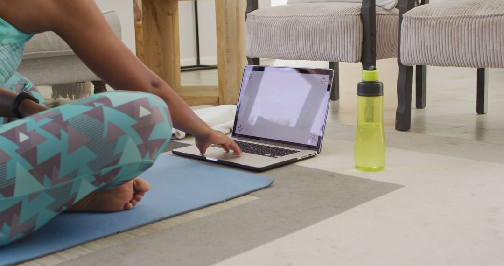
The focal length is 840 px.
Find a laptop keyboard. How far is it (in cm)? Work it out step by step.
Position in the image: (264, 150)
Opposite edges: (234, 141), (298, 151)
Size in pixels = sqrt((298 - 234)^2 + (151 - 141)^2) = 65 px
Physical size ≈ 18.5 cm
Distance = focal length * physical size / size in pixels = 840 * 18.5 / 65 = 239.1 cm
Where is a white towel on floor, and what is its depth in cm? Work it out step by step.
Position in the image: (213, 119)
Opposite edges: (171, 132), (235, 112)
Size in pixels = sqrt((235 - 171)^2 + (132 - 112)^2) = 67 px
Physical size ≈ 22.4 cm
Distance = focal length * physical size / size in pixels = 840 * 22.4 / 67 = 280.8 cm
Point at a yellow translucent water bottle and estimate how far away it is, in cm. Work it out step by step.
Position in the image: (370, 123)
Opposite edges: (370, 67), (370, 171)
Size in pixels = 171 - 67 = 104 px
Physical size ≈ 27.1 cm
Distance = focal length * physical size / size in pixels = 840 * 27.1 / 104 = 218.9 cm
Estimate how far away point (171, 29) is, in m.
3.79
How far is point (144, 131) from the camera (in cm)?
171.1
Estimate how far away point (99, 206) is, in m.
1.89
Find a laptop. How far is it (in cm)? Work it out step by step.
Position in the image: (275, 118)
Opposite edges: (215, 162), (333, 73)
Size in pixels = sqrt((333 - 215)^2 + (162 - 73)^2) = 148 px
Physical size ≈ 42.5 cm
Distance = focal length * physical size / size in pixels = 840 * 42.5 / 148 = 241.2 cm
